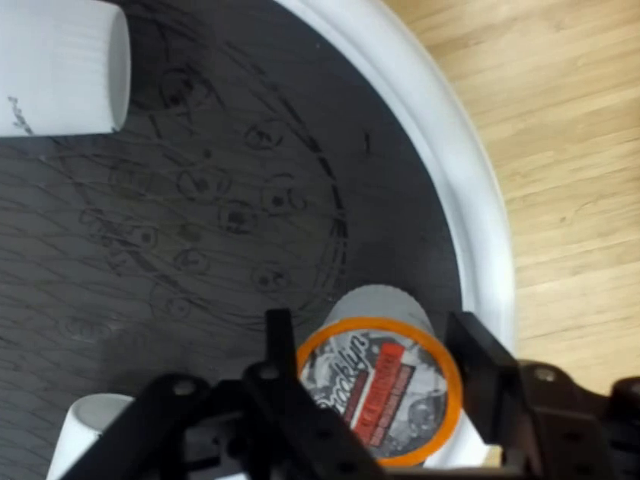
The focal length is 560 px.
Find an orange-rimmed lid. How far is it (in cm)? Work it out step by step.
Pixel: (379, 372)
Endpoints: (328, 325), (448, 439)
Apparent span = √((448 − 328)² + (439 − 325)²) = 166 px
Actual span ≈ 4.7 cm
Depth = focal length × actual span / apparent span = 560 × 4.7 / 166 = 15.9 cm
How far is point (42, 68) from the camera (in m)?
0.146
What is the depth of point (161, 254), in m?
0.203
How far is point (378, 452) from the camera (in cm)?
16.4
